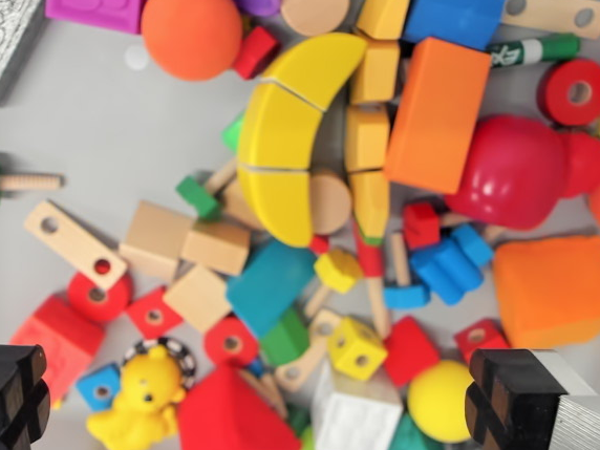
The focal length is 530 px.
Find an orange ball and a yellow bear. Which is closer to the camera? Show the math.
Orange ball: pixel (191, 20), depth ≈ 30.1 cm
Yellow bear: pixel (140, 420), depth ≈ 42.4 cm
Depths: 30.1 < 42.4
Answer: orange ball
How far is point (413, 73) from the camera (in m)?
0.337
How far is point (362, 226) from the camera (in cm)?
35.7
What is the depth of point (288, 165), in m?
0.328
